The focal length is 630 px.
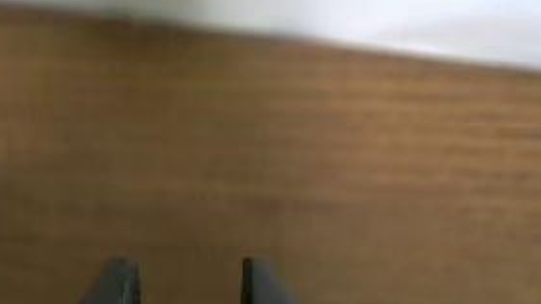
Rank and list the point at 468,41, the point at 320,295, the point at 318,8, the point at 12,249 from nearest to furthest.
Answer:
the point at 12,249 → the point at 320,295 → the point at 318,8 → the point at 468,41

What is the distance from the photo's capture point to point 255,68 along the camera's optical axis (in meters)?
0.288

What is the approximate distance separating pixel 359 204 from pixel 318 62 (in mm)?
69

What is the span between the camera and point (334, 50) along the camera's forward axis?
302 millimetres

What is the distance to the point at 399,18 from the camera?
0.287 metres

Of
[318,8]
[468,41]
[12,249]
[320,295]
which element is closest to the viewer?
[12,249]

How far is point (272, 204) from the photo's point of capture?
267 mm

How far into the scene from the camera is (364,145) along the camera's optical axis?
0.942 ft

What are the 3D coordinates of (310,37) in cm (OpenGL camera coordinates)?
(1.8, 5.4, -30.0)

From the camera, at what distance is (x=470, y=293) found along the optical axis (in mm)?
274

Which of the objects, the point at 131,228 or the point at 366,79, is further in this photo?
the point at 366,79

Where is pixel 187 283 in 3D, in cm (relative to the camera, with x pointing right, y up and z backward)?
(-3.3, -5.1, -24.7)

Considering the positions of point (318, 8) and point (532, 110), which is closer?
point (318, 8)

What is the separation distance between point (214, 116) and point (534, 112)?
0.500 feet

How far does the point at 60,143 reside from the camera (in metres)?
0.255

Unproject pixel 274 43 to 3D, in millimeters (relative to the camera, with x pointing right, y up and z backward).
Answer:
(1, 51, -296)

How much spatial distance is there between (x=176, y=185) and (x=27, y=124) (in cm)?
6.8

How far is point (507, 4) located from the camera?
279 millimetres

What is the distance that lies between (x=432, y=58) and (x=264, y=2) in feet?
0.294

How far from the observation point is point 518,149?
0.304m

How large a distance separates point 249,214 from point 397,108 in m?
0.088

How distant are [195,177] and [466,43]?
0.142 m

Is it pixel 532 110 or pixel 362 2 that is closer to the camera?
pixel 362 2
